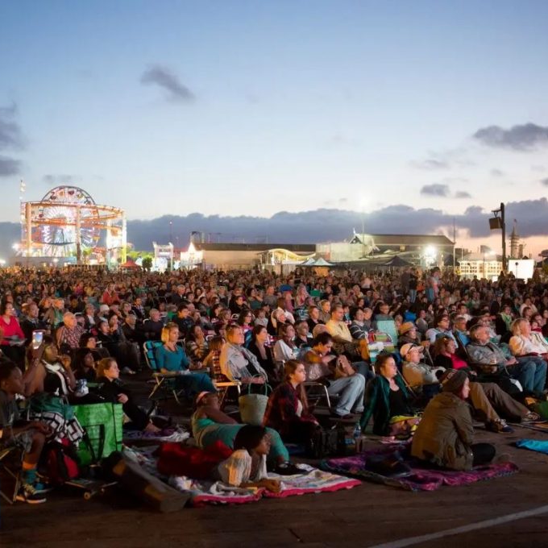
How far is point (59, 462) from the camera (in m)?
5.566
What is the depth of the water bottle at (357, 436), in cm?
674.2
